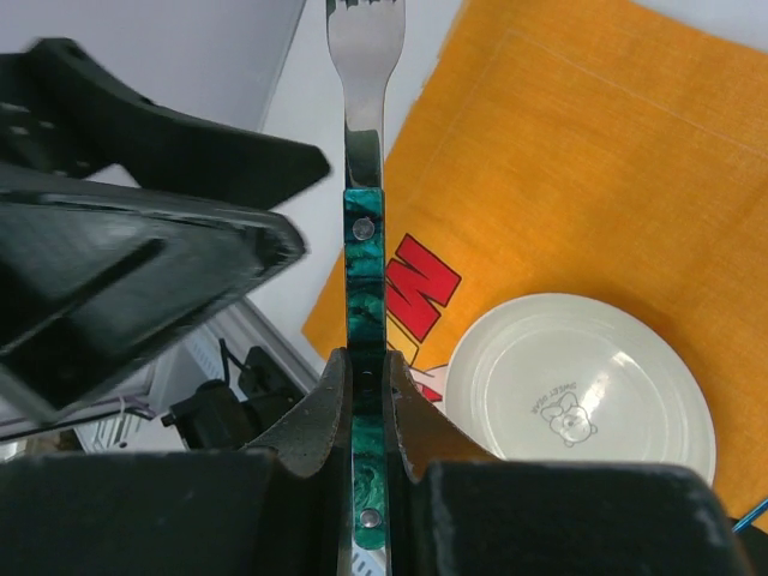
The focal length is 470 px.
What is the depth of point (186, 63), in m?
0.55
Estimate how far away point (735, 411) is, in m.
0.30
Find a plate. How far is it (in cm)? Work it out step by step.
Position in the image: (558, 377)
Opposite edges: (449, 365), (704, 397)
Size in pixels = sqrt((704 - 449)^2 + (397 - 365)^2) = 257 px
True size: about 18.4 cm
Depth = focal length * true size / size in pixels = 470 * 18.4 / 257 = 33.6 cm
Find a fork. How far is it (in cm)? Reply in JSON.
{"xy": [366, 29], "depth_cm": 12.8}
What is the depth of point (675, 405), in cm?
31.0
